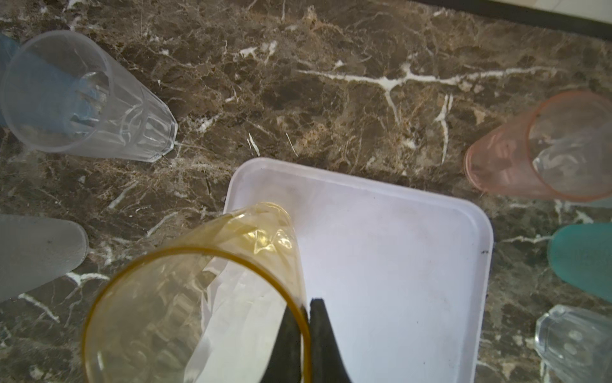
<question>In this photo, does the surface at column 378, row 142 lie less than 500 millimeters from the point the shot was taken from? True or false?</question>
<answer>True.</answer>
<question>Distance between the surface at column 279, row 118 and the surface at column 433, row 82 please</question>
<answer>About 174 millimeters.</answer>
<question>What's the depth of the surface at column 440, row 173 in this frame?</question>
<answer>About 230 millimeters.</answer>
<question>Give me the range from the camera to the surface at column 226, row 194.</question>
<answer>About 236 millimeters.</answer>
